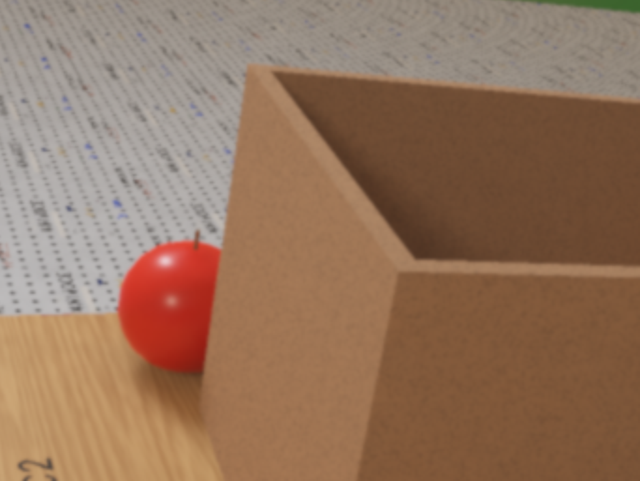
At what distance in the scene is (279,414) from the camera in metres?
0.466

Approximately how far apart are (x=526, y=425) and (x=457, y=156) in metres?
0.199

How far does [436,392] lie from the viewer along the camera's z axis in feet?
1.242

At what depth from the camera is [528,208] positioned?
58.9 centimetres

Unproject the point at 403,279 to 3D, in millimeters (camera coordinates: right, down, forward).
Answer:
(24, 11, 358)

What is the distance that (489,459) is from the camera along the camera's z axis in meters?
0.396

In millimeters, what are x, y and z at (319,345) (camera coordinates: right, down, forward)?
(0, 36, 424)

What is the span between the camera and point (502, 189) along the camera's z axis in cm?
58.1

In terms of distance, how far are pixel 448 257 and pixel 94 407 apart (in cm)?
17.9

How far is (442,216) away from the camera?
0.578 meters

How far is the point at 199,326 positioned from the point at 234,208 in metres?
0.077

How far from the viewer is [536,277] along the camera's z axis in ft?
1.216

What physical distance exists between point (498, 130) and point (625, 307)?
0.196 metres

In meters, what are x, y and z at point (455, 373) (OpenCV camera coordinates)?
(0.041, 0.040, 0.377)

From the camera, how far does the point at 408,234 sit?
0.578m

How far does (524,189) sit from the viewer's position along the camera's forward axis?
0.584m
